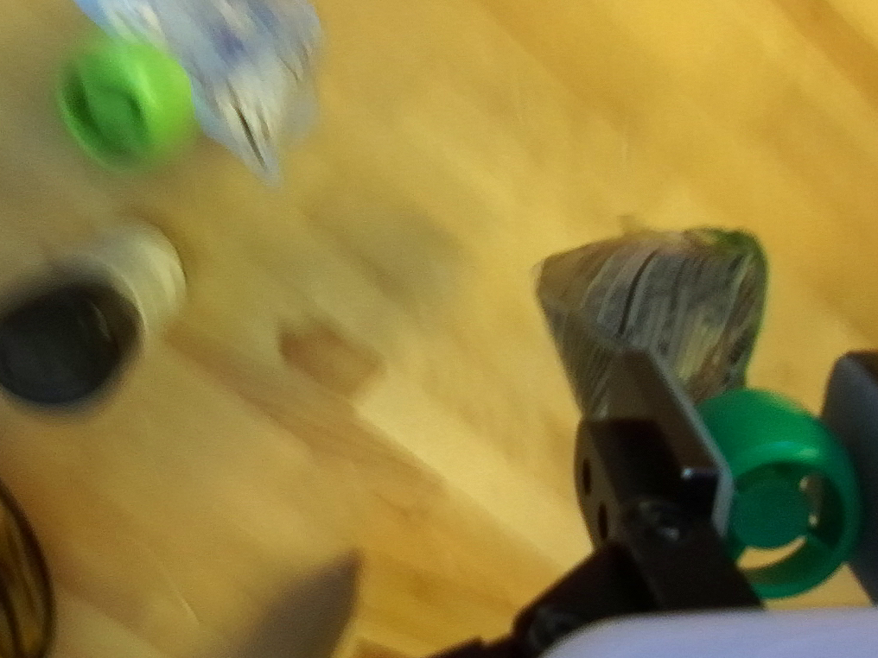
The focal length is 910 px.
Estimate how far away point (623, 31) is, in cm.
34.8
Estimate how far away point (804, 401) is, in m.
0.401
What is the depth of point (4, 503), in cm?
41.3
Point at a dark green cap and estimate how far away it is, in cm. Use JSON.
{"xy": [753, 427], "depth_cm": 15.0}
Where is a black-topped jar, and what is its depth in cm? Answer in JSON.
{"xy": [60, 338], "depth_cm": 28.5}
